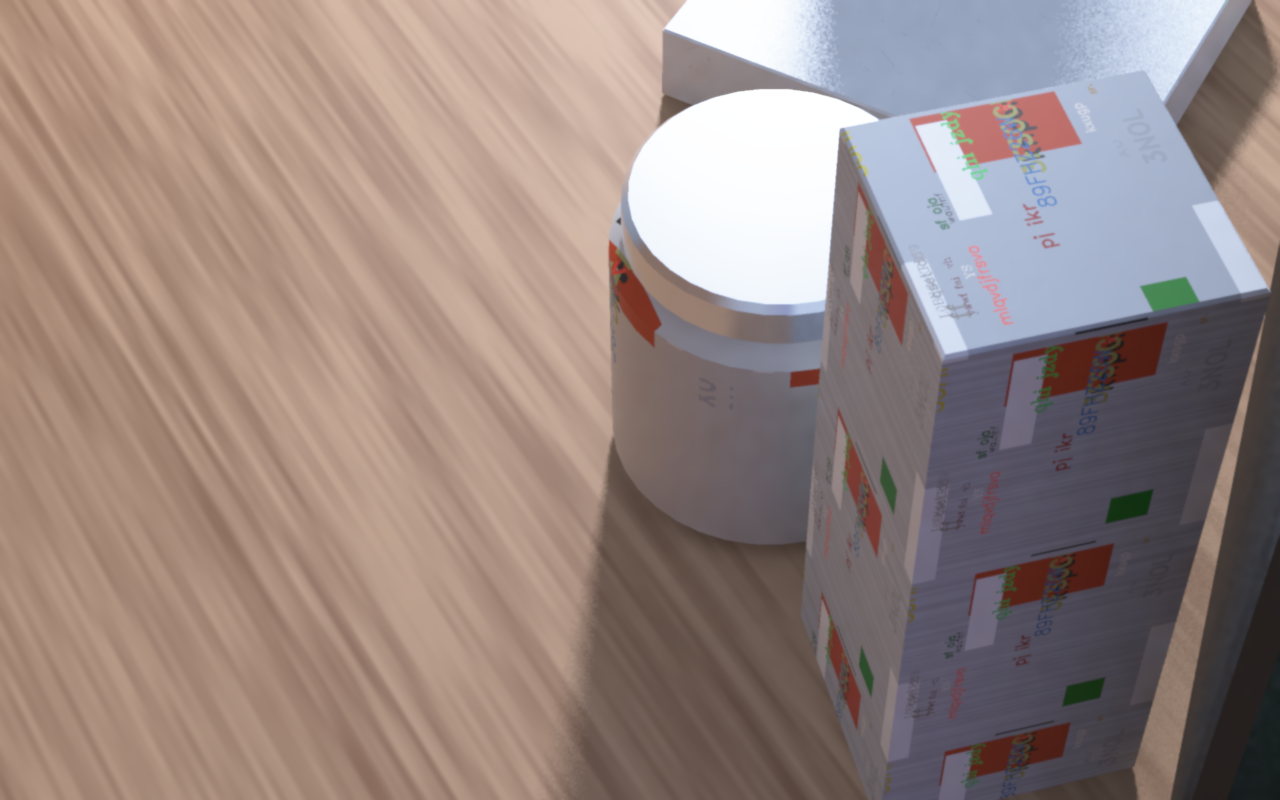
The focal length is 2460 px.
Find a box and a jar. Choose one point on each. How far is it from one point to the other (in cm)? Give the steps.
Box: pixel (1016, 432), depth ≈ 52.1 cm
Jar: pixel (725, 310), depth ≈ 62.4 cm
Difference across the image ≈ 6.5 cm
Depth difference = 62.4 - 52.1 = 10.3 cm
Distance = sqrt(difference across the image^2 + depth difference^2) = sqrt(6.5^2 + 10.3^2) = 12.2 cm
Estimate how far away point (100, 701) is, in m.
0.67
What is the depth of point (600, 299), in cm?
75.9
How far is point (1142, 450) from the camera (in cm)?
53.8
